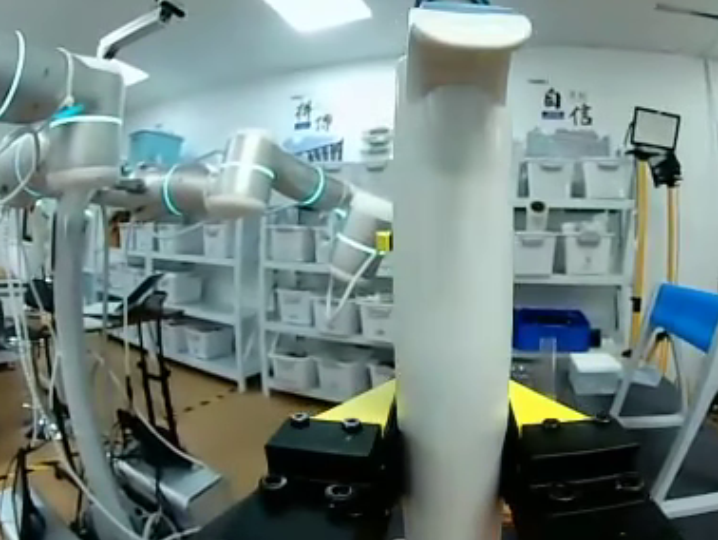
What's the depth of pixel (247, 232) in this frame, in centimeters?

About 313.0 cm from the camera.

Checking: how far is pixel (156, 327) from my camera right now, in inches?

Pixel (156, 327) sits about 70.5 in away.

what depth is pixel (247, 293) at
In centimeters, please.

319.5 cm or so.

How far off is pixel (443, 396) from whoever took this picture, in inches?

3.0 in, roughly.

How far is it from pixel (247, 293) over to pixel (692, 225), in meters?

roughly 3.378 m

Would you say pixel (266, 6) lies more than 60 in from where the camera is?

yep

